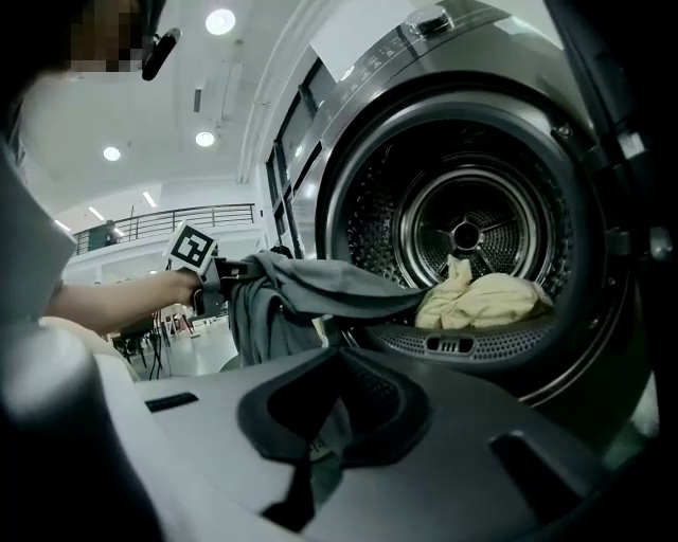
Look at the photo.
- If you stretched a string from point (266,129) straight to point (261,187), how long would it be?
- about 1.71 meters
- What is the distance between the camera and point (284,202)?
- about 3.50 meters
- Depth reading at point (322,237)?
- about 0.35 meters
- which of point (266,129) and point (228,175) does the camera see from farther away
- point (228,175)
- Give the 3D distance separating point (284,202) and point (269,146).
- about 2.33 meters
